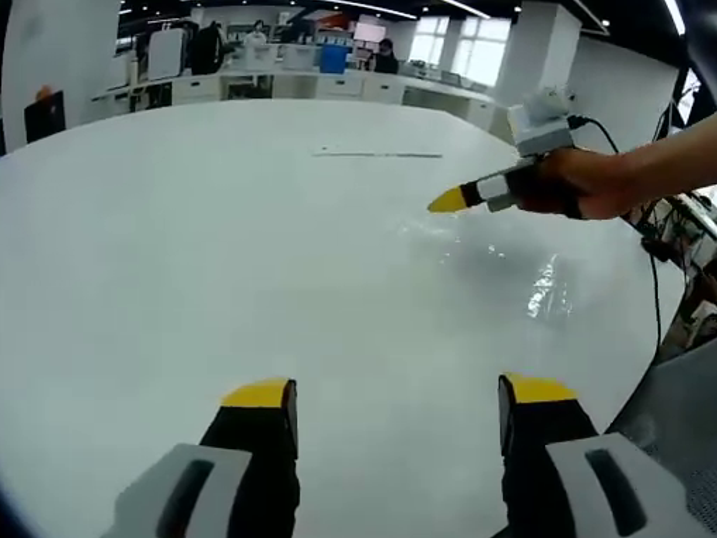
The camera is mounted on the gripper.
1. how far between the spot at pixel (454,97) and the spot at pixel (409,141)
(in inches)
roughly 94.3 inches
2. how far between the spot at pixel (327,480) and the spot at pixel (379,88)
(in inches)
roughly 99.9 inches
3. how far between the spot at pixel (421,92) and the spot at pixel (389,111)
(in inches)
roughly 86.6 inches
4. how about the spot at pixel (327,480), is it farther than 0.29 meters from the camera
no
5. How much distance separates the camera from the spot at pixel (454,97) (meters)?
roughly 2.493 meters
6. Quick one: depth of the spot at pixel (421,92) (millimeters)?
roughly 2685 millimeters
